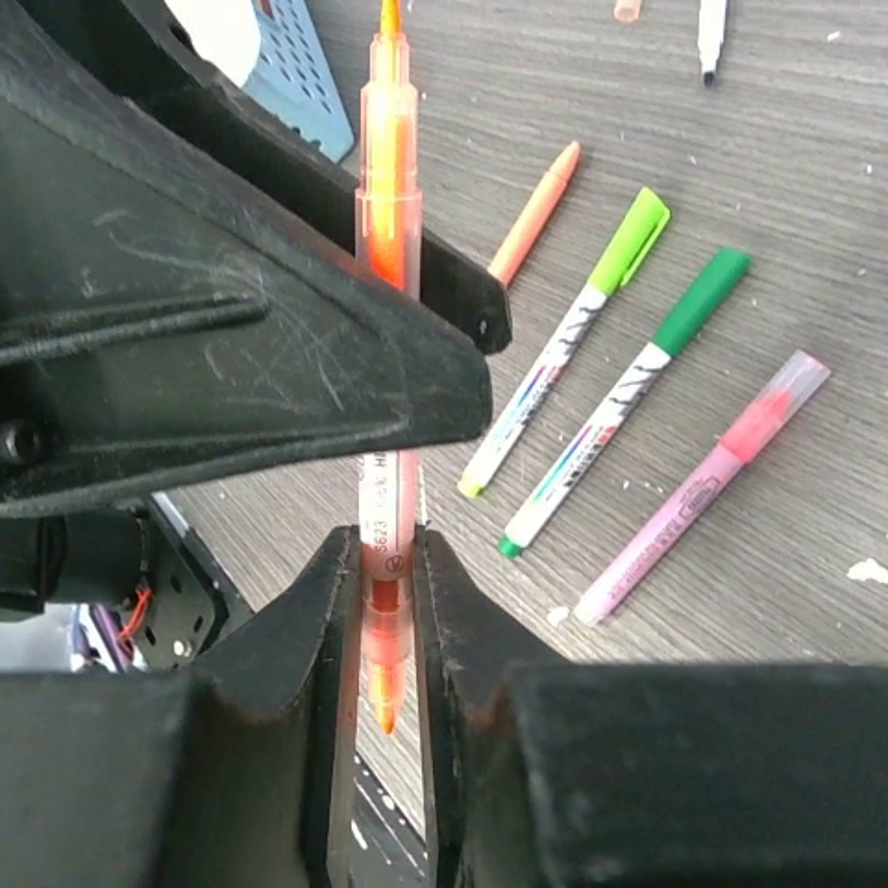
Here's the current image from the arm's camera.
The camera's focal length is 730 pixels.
Q1. A box must be placed so both the orange pen at pixel [389, 222] and the white pen at pixel [709, 56] are to its left in the image. Which one should it sit just beside, the orange pen at pixel [389, 222] or the white pen at pixel [709, 56]?
A. the white pen
B. the orange pen
A1. A

Q2. If the white pen at pixel [709, 56] slid a bit leftward in the camera's view, would the room between it and the gripper become smaller or larger?
A. smaller
B. larger
A2. A

Q3. Rebuilding this photo as paper cutout layers, should the orange pen at pixel [389, 222] be placed in front of the white pen at pixel [709, 56]?
A. no
B. yes
A3. B

